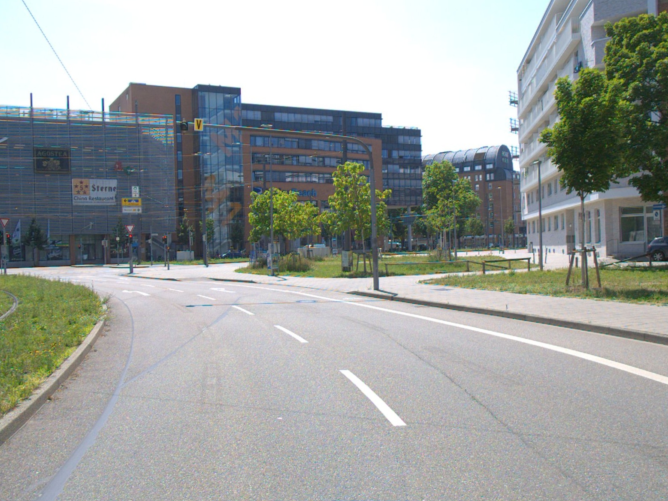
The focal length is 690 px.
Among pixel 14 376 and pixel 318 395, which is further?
pixel 14 376

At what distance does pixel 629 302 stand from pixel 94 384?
1233 cm

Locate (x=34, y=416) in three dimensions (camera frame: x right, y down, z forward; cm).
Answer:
(-278, 147, 642)

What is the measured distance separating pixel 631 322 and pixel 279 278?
92.8ft

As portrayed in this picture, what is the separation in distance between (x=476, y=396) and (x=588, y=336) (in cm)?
567

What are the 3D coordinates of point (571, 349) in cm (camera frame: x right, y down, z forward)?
(358, 143, 1049)

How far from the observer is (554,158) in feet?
65.3

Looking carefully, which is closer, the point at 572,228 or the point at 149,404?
the point at 149,404

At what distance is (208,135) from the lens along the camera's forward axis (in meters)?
23.9

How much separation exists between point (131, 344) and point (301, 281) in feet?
79.6

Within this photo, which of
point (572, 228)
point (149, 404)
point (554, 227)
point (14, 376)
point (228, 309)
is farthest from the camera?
point (554, 227)

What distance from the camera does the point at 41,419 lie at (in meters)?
6.52

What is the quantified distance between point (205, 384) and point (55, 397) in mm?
1665

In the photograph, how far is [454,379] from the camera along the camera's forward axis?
8467mm

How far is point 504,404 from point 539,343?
4.78 meters

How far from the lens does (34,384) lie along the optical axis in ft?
24.8

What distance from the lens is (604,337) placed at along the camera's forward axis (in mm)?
12040

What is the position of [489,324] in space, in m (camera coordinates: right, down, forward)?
(3.30, 1.49, 14.71)

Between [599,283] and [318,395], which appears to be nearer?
[318,395]

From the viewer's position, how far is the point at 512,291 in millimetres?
21227

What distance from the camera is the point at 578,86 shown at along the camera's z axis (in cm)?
2007

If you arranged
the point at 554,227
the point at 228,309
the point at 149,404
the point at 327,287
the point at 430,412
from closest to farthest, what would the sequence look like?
the point at 430,412 → the point at 149,404 → the point at 228,309 → the point at 327,287 → the point at 554,227

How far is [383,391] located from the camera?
7.77 metres
